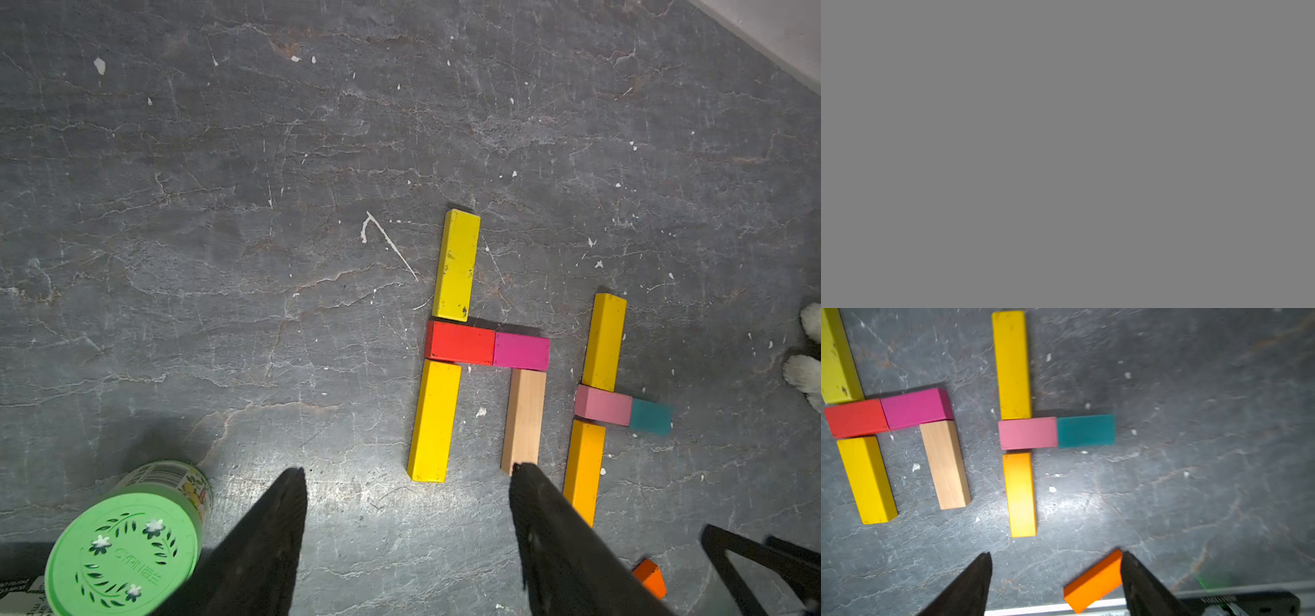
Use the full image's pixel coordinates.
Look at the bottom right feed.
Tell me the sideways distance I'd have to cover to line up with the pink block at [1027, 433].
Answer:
left by 4 cm
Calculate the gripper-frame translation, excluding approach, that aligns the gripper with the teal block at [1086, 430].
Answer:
right by 2 cm and up by 4 cm
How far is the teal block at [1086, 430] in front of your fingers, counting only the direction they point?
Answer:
11 cm
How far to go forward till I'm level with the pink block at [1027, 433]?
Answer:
11 cm
